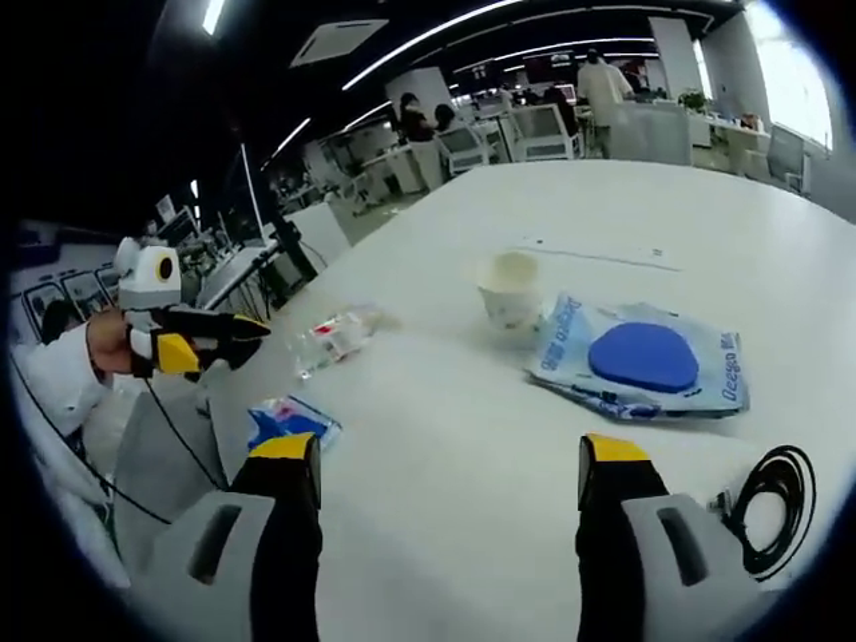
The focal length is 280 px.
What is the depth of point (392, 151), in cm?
384.5
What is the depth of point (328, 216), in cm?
196.9
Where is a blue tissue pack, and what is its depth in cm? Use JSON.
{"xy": [637, 361], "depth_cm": 20.9}
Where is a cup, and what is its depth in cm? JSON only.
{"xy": [506, 281], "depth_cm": 29.5}
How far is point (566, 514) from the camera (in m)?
0.154
